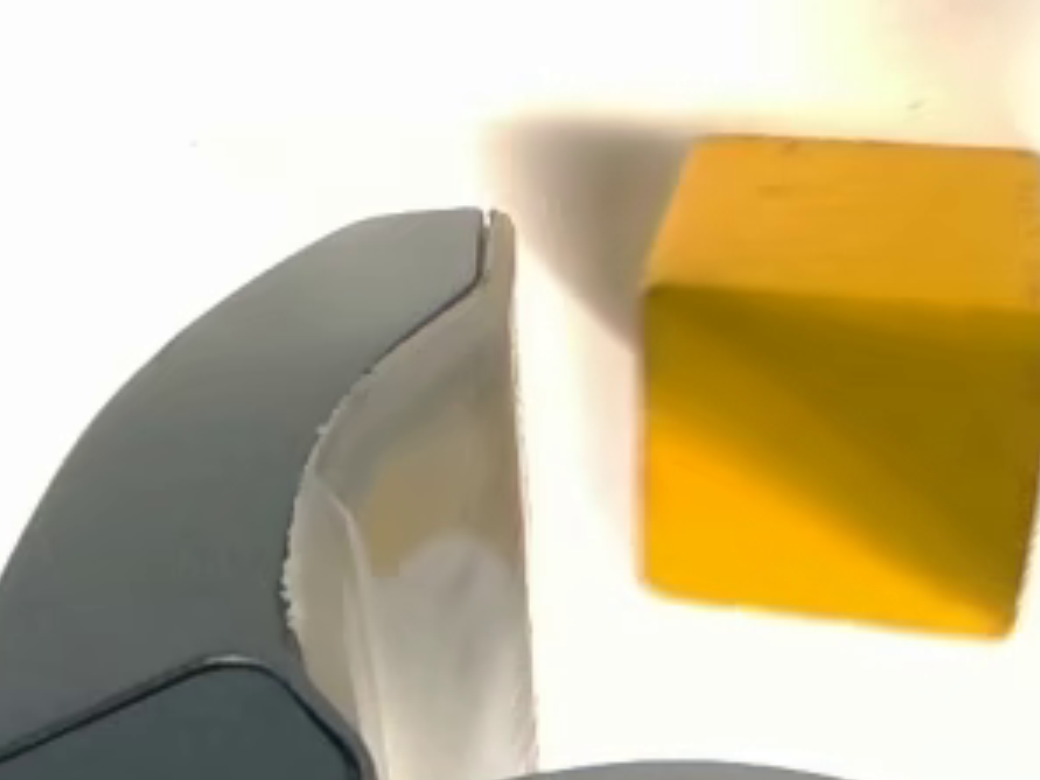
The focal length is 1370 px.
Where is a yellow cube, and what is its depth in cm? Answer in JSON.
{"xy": [849, 299], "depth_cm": 12.5}
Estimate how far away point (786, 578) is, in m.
0.14
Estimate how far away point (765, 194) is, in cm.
14.7
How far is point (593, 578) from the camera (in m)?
0.20
